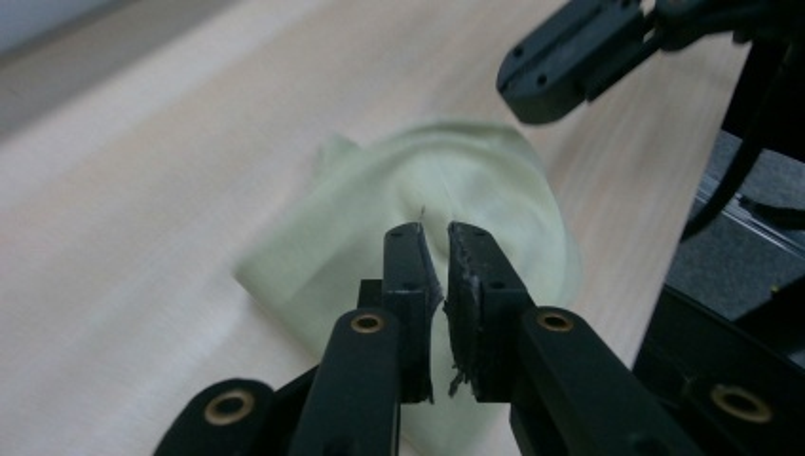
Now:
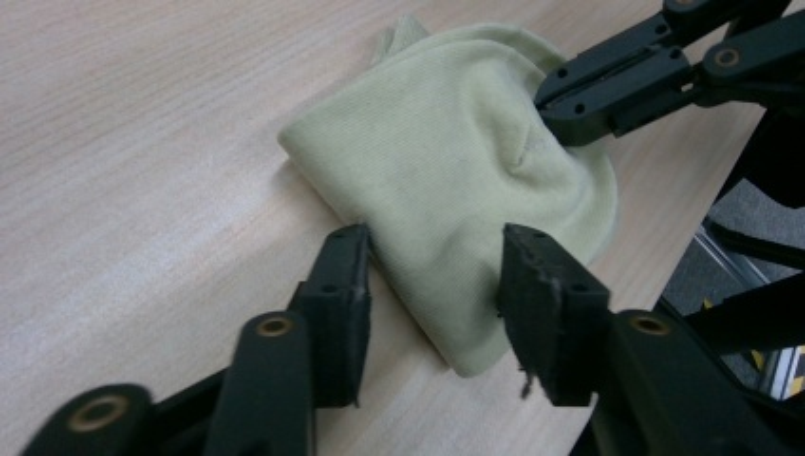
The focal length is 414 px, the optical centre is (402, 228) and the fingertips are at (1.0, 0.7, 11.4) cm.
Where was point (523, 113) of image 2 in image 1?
[445, 202]
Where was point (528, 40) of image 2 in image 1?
[449, 122]
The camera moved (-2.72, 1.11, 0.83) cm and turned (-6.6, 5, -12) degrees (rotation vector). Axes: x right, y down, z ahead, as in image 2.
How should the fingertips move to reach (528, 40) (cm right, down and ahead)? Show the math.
Match in image 1: (449, 122)
Lens distortion: small
With the camera's turn undone = (449, 122) rotated by (6.6, -5, 12) degrees = (441, 80)
Parallax in x = 441 − 528 = -87 px
Pixels from centre = 441 − 402 = 39 px
Depth = (focal length × move right − pixels from centre × move ahead) / parallax = (414 × (-2.72) − 39 × 0.83) / (-87) = (-1126.08 − 32.37) / (-87) = -1158.45 / (-87) = 13.3 cm
Right of the camera = (x − centre x) × depth / focal length = (528 − 402) × 13.3 / 414 = 4.0 cm
Down from the camera = (y − centre y) × depth / focal length = (40 − 228) × 13.3 / 414 = -6.0 cm
From the fingertips = (right, down, depth) − fingertips = (4.0, -6.0, 13.3) − (1.0, 0.7, 11.4) = (3.0, -6.7, 1.9) cm
If I closed now, would that point be between the fingertips? no
